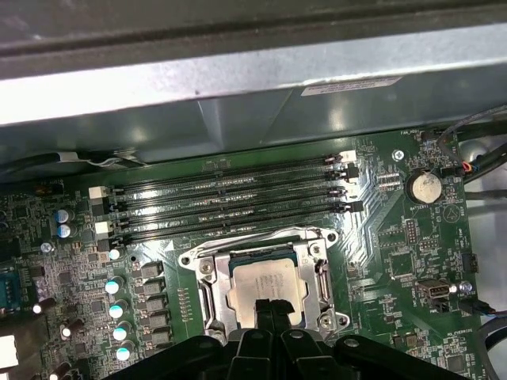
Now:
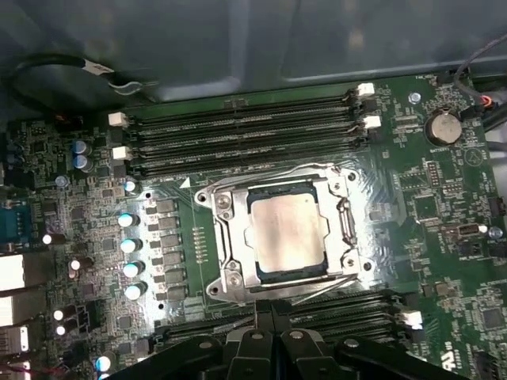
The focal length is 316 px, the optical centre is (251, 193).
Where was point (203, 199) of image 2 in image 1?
[187, 261]
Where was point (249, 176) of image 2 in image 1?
[232, 240]
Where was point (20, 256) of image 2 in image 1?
[12, 337]
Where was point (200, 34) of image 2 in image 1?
[175, 132]
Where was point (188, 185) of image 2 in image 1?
[171, 248]
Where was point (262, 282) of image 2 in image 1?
hidden
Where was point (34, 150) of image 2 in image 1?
[17, 215]
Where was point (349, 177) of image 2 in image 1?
[329, 238]
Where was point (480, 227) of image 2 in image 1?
[450, 287]
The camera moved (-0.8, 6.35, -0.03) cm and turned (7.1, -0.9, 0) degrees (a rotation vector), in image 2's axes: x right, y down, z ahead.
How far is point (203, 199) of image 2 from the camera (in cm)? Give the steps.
In image 1: (187, 261)
Lens distortion: small
With the camera's turn undone = (187, 261) rotated by (-7.1, 0.9, 0) degrees = (190, 303)
Parallax in y = 303 - 199 = 104 px
Pixels from centre = 303 - 193 = 110 px
Depth = (focal length * move down - pixels from centre * move ahead) / parallax = (316 * 6.35 - 110 * (-0.03)) / 104 = (2006.6 - (-3.3)) / 104 = 2009.9 / 104 = 19.3 cm
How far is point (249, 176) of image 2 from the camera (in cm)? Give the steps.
In image 1: (232, 240)
Lens distortion: small
With the camera's turn undone = (232, 240) rotated by (-7.1, 0.9, 0) degrees = (237, 281)
Parallax in y = 281 - 176 = 105 px
Pixels from centre = 281 - 193 = 88 px
Depth = (focal length * move down - pixels from centre * move ahead) / parallax = (316 * 6.35 - 88 * (-0.03)) / 105 = (2006.6 - (-2.64)) / 105 = 2009.24 / 105 = 19.1 cm
